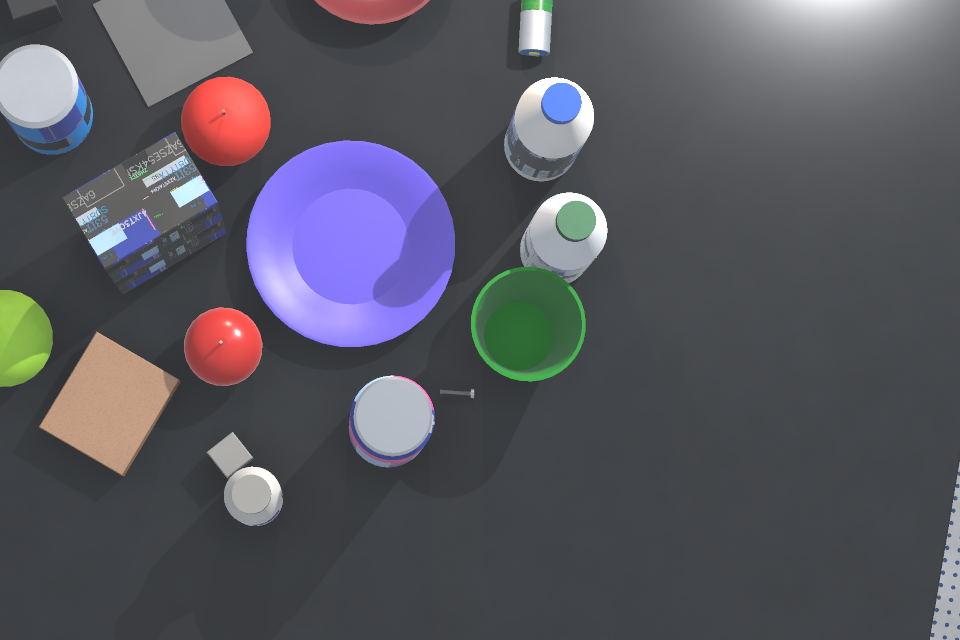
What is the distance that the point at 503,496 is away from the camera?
1919mm

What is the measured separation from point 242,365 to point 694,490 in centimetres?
38.5

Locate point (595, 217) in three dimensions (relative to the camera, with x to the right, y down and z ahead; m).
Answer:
(0.088, -0.078, 1.779)

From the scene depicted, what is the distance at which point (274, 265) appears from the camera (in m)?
1.915

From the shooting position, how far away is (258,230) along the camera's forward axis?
6.271 ft

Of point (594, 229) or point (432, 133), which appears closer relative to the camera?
point (594, 229)

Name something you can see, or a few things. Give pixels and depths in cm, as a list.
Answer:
- plate [350, 243]: 193.0 cm
- tile [172, 41]: 194.0 cm

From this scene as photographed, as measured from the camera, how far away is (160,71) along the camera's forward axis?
193.7 centimetres

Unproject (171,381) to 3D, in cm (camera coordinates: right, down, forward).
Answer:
(-24.8, 5.0, 188.8)

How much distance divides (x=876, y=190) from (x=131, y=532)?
67.9 centimetres

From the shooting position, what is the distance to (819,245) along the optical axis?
1959 mm

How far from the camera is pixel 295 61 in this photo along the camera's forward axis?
194.7 centimetres

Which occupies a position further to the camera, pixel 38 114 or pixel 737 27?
pixel 737 27

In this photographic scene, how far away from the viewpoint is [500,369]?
183.3 centimetres

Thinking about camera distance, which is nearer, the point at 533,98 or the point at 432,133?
the point at 533,98

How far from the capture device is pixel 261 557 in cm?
190.1

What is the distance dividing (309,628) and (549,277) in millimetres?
346

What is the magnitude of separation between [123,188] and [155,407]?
8.20 inches
